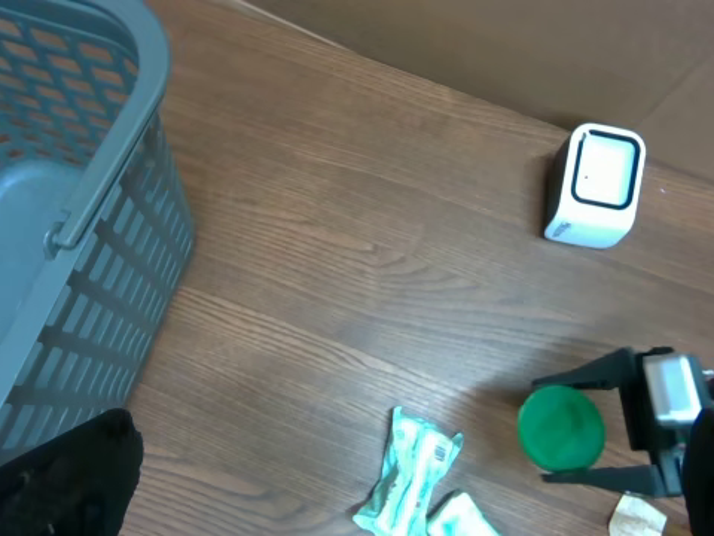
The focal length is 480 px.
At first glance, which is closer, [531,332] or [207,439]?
[207,439]

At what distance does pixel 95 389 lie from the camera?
0.385 meters

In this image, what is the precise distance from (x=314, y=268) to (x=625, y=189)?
1.205 ft

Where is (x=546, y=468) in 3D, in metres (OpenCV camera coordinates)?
(0.148, 0.156, 0.366)

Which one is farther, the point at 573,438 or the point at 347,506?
the point at 347,506

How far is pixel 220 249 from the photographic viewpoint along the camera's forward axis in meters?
0.558

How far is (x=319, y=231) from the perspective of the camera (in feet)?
1.878

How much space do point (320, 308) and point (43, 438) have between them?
281mm

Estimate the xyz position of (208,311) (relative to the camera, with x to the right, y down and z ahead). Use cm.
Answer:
(-16.0, 4.8, 53.5)

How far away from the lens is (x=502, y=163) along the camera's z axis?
61.7 centimetres

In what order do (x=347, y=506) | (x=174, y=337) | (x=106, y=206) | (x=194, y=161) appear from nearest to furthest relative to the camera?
(x=106, y=206), (x=347, y=506), (x=174, y=337), (x=194, y=161)

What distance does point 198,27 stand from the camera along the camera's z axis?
0.657 meters

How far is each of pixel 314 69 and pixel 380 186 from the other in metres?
0.192

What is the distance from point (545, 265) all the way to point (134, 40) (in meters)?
0.474

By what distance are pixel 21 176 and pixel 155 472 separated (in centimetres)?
35.8

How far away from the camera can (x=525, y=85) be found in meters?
0.609

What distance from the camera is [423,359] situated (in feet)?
1.743

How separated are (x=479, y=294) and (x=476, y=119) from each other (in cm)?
24.1

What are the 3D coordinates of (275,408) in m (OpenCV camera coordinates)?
(-0.084, 0.146, 0.508)

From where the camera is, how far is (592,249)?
585 millimetres

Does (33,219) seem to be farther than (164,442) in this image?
Yes

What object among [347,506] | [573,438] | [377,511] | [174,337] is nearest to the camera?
[573,438]

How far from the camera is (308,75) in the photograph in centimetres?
64.3
